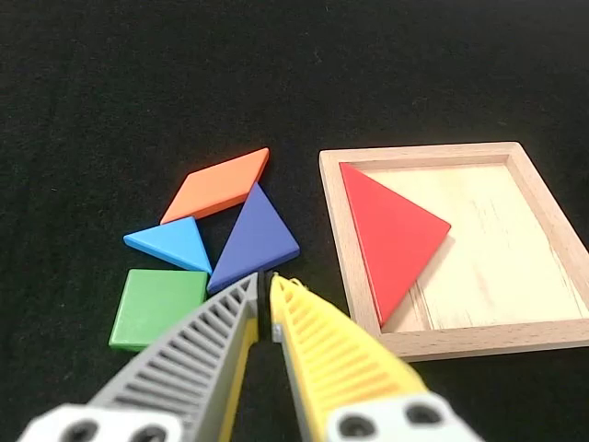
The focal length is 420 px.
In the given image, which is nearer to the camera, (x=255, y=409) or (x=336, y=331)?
(x=336, y=331)

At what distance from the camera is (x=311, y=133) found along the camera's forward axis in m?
0.248

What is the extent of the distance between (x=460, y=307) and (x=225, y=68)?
7.99 inches

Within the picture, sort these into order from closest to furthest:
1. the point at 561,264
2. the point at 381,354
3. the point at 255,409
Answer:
1. the point at 381,354
2. the point at 255,409
3. the point at 561,264

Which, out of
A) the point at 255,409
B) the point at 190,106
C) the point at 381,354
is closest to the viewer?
the point at 381,354

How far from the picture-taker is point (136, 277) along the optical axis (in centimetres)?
17.9

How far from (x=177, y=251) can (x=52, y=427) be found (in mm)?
120

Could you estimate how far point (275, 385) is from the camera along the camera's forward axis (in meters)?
0.166

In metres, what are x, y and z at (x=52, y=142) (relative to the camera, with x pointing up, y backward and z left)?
(0.040, -0.232, 0.128)

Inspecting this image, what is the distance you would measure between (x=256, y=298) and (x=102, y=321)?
9.1 cm

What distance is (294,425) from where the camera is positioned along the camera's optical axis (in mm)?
158

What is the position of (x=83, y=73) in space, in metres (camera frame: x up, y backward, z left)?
(0.090, -0.267, 0.128)

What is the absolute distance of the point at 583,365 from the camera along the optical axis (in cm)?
17.8

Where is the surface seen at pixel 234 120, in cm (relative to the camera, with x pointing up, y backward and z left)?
(5.7, -25.1, 3.0)

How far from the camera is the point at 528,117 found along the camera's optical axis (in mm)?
268

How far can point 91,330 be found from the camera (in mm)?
174

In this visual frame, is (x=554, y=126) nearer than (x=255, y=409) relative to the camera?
No

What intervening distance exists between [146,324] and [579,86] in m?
0.317

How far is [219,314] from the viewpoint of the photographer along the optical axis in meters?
0.115

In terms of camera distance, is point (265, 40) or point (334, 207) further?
point (265, 40)

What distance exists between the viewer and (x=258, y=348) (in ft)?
0.571

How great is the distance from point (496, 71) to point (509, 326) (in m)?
0.194
